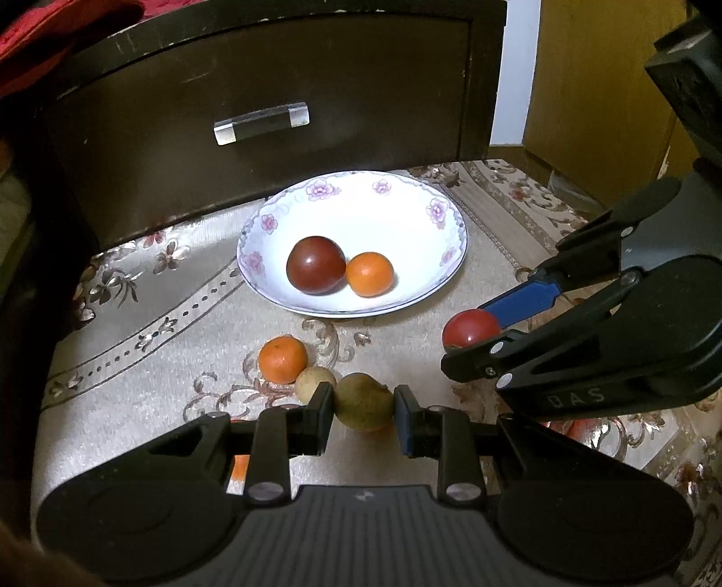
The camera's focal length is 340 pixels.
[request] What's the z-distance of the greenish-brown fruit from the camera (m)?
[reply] 0.137
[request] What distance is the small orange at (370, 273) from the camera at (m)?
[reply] 0.226
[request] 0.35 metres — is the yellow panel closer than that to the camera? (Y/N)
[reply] N
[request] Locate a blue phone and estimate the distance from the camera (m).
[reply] not in view
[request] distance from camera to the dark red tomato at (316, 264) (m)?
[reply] 0.222
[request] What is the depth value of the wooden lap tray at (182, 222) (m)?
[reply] not in view
